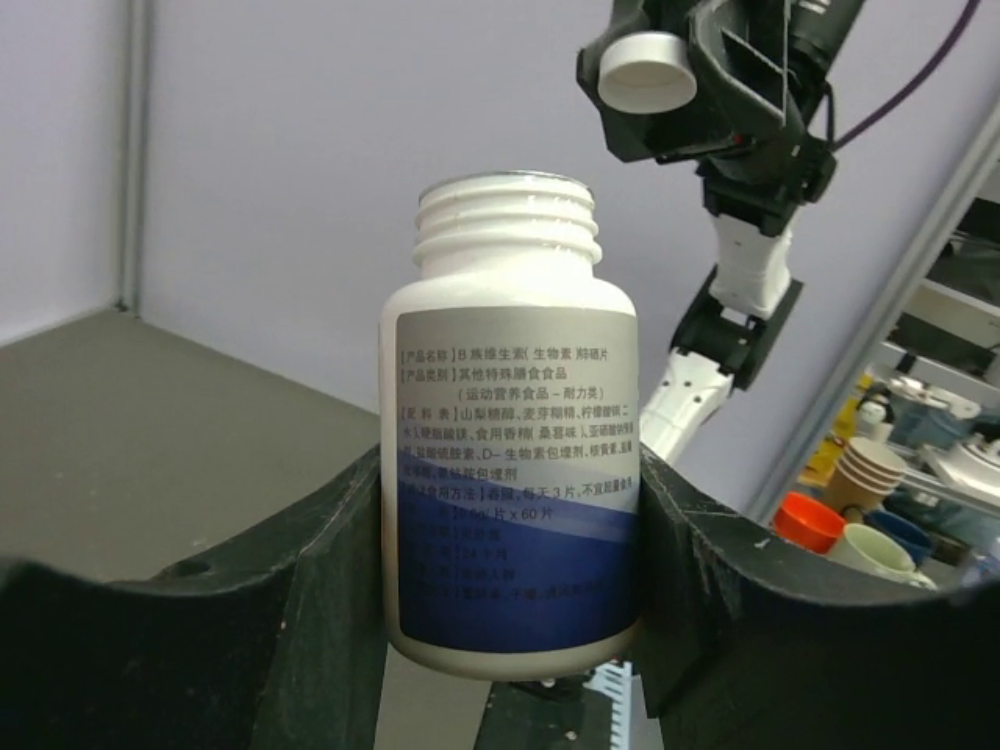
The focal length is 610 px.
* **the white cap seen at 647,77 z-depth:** 23.1 cm
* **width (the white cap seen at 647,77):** 3.4 cm
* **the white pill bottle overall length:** 8.4 cm
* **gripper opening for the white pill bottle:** 4.6 cm
